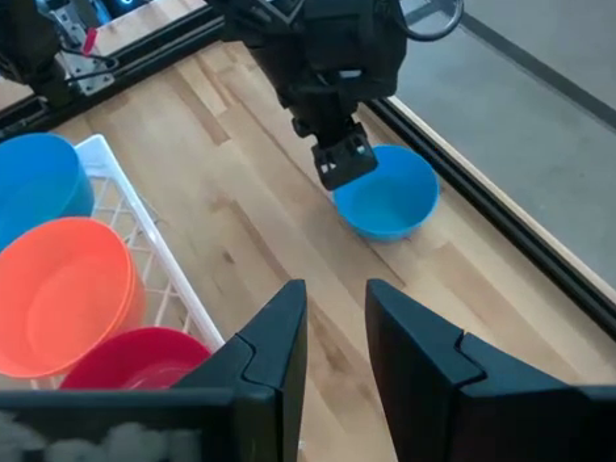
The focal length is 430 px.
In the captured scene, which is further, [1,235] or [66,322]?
[1,235]

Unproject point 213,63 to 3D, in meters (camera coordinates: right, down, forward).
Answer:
(-0.153, -0.271, 0.691)

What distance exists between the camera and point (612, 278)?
1.264m

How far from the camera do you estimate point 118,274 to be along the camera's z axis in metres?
0.336

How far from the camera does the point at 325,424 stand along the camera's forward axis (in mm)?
419

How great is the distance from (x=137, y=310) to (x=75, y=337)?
0.192 ft

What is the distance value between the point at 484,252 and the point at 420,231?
2.87 inches

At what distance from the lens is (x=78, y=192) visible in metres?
0.358

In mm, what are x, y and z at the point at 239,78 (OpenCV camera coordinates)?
(-107, -239, 667)

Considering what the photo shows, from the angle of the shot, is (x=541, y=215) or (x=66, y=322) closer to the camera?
(x=66, y=322)

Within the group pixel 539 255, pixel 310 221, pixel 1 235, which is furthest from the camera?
pixel 310 221

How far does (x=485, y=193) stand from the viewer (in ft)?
1.644

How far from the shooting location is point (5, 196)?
396 millimetres

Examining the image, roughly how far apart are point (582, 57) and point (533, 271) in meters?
1.687

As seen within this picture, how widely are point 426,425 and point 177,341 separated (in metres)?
0.241

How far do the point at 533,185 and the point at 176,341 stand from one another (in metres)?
1.458

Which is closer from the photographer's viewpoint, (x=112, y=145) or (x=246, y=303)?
(x=246, y=303)

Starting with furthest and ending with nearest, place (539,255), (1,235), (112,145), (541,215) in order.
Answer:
(541,215), (112,145), (539,255), (1,235)

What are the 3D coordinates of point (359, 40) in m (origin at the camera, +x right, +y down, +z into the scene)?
(0.038, -0.141, 0.314)

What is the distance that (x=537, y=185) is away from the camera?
1445 millimetres

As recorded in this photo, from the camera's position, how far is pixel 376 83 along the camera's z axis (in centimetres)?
36.7

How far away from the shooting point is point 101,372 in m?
0.284

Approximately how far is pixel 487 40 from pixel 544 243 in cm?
167.8
